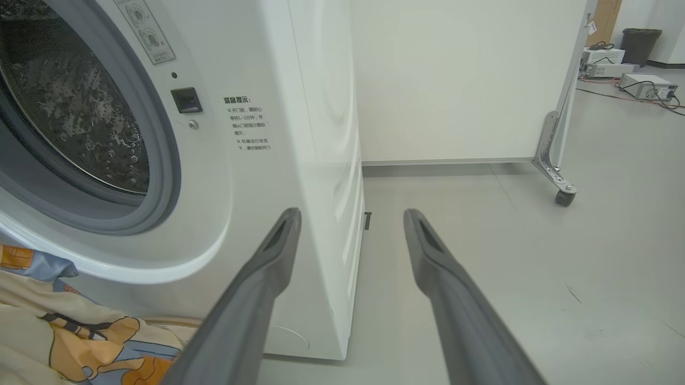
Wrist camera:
Now determine: pixel [212, 209] or the caster at [563, 197], which is farther from the camera? Answer in JSON.
Answer: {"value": "caster at [563, 197]"}
Now determine: the white partition at [460, 80] or pixel [240, 223], which is farther from the camera? Answer in JSON.
Answer: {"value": "white partition at [460, 80]"}
Now determine: pixel [507, 166] or pixel [466, 65], which is farther from the camera? Answer in JSON.
Answer: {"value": "pixel [507, 166]"}
